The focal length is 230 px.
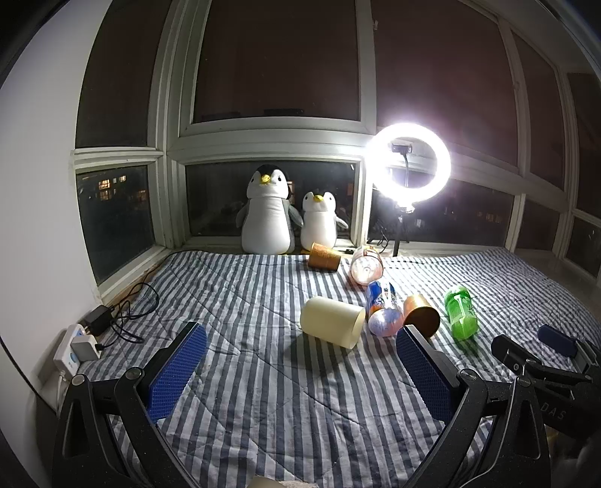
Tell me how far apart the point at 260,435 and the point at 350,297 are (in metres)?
0.368

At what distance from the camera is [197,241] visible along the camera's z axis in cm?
84.8

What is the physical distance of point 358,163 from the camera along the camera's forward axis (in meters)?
0.739

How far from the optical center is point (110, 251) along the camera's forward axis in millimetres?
521

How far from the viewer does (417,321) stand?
38.2 centimetres

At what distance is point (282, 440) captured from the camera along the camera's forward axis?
0.214 meters

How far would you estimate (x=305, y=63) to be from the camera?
23.48 inches

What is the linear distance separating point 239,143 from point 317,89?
327 millimetres

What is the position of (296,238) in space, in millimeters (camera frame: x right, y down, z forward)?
(-19, -61, 795)

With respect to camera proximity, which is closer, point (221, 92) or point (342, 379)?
point (342, 379)

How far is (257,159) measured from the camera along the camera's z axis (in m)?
0.742

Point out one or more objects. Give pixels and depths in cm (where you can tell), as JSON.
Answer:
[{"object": "black cable", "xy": [132, 312]}, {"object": "cream cup", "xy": [332, 321], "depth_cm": 35.8}]

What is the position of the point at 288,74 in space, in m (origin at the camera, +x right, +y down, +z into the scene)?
(-0.045, -0.626, 0.613)

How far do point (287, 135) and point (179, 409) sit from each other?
2.489ft

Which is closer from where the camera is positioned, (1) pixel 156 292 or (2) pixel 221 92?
(1) pixel 156 292

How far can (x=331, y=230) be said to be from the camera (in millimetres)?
751

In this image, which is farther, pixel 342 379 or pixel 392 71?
pixel 392 71

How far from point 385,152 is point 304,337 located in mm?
638
